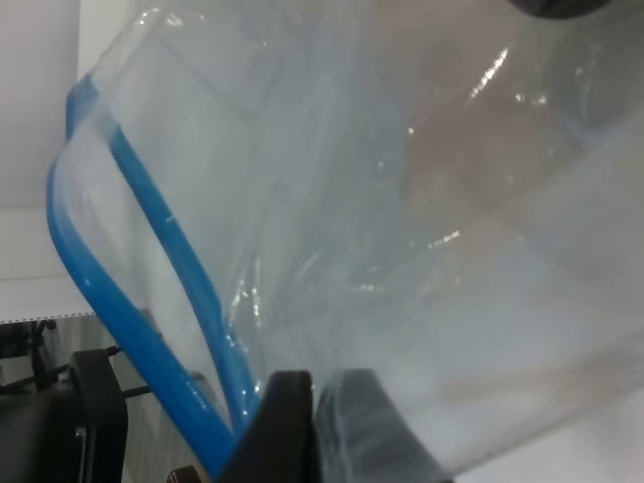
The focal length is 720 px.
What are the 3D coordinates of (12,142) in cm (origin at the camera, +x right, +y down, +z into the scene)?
(-40.4, -13.0, 93.6)

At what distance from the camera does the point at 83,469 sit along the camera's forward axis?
0.592 metres

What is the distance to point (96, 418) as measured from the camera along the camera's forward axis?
0.593 meters

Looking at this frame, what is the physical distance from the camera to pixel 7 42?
0.853m

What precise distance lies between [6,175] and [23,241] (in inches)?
25.94

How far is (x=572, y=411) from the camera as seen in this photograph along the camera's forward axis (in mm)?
237

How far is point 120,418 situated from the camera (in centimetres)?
61.0

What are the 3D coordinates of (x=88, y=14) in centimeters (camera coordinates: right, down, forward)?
(-26.7, -25.9, 82.1)

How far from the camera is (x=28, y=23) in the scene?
33.43 inches

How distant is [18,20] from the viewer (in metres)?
0.844

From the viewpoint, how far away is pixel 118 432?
0.608 meters

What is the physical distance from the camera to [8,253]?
1586 mm

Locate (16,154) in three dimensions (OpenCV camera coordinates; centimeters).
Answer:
(-40.6, -11.6, 95.1)
